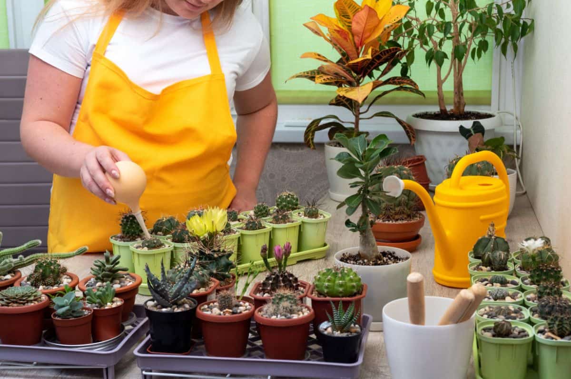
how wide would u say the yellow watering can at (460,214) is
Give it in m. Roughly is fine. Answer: Roughly 0.2 m.
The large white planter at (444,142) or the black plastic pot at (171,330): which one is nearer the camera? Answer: The black plastic pot.
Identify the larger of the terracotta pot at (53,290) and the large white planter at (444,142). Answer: The large white planter.
